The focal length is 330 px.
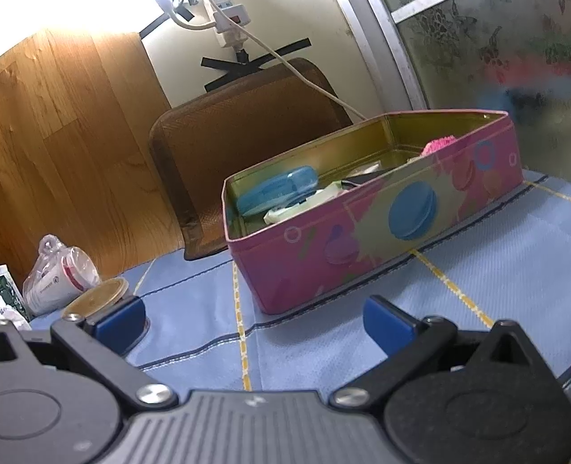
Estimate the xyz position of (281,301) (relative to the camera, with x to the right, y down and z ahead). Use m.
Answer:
(-0.002, 0.053, 0.254)

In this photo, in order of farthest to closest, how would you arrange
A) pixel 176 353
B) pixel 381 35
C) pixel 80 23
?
pixel 381 35
pixel 80 23
pixel 176 353

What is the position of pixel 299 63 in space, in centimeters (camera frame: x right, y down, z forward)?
(3.2, -31.9, 58.1)

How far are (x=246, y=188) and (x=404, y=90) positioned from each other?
1.283ft

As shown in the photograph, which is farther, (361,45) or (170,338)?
(361,45)

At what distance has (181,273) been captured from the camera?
420 millimetres

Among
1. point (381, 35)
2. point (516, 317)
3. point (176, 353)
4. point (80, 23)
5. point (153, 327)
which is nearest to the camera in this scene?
point (516, 317)

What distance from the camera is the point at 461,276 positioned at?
0.207 meters

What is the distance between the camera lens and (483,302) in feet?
0.587

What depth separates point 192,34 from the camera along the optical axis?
532 millimetres

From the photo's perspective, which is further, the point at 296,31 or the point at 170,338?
the point at 296,31

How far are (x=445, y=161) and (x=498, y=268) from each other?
0.312 ft

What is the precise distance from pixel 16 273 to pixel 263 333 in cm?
65.9

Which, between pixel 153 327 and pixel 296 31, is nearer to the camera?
pixel 153 327

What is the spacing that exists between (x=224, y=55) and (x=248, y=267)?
484 millimetres

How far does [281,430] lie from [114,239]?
0.638m

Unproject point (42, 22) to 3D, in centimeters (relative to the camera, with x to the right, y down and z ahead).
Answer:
(-47.4, -42.0, 43.4)

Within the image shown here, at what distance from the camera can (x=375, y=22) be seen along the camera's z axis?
0.563 meters

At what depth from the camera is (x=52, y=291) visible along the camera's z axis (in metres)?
0.484

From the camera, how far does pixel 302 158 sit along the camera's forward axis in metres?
0.523

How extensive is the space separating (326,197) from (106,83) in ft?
1.520

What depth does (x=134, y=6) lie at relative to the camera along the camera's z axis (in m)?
0.481

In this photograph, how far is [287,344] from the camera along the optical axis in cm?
21.8
